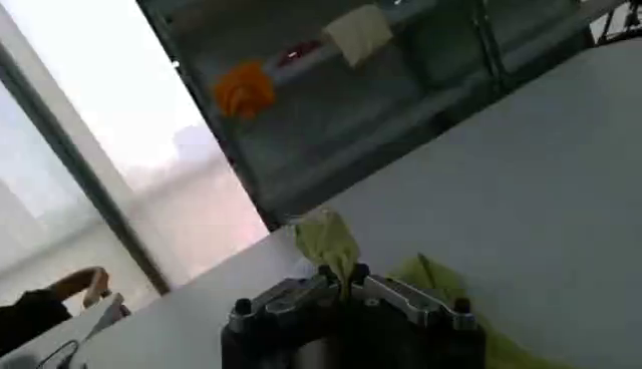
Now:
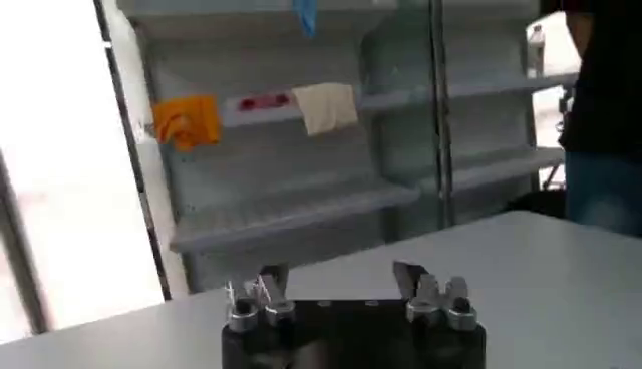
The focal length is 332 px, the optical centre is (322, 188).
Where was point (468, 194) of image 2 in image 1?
[519, 78]
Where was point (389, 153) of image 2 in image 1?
[429, 63]
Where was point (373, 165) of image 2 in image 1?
[415, 82]
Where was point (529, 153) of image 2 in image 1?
[577, 11]
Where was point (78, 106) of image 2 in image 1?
[141, 120]
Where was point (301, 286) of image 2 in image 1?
[408, 168]
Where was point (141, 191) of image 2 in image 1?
[231, 160]
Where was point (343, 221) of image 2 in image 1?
[403, 143]
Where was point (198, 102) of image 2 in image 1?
[247, 70]
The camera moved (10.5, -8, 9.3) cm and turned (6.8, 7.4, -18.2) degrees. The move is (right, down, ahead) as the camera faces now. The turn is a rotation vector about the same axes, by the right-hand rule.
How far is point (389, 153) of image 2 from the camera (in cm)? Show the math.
Match in image 1: (429, 63)
Lens distortion: small
Without the rotation = (429, 63) rotated by (-6.8, -7.4, 18.2) degrees = (407, 139)
Parallax in x = 407 - 389 = 18 px
Pixels from centre = 407 - 322 = 85 px
Depth = (focal length × move right - pixels from centre × move ahead) / parallax = (332 × 10.5 - 85 × 9.3) / 18 = (3486 - 790.5) / 18 = 2695.5 / 18 = 149.8 cm
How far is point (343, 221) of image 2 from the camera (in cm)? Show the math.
Match in image 1: (403, 143)
Lens distortion: small
Without the rotation = (403, 143) rotated by (-6.8, -7.4, 18.2) degrees = (363, 203)
Parallax in x = 363 - 343 = 20 px
Pixels from centre = 363 - 322 = 41 px
Depth = (focal length × move right - pixels from centre × move ahead) / parallax = (332 × 10.5 - 41 × 9.3) / 20 = (3486 - 381.3) / 20 = 3104.7 / 20 = 155.2 cm
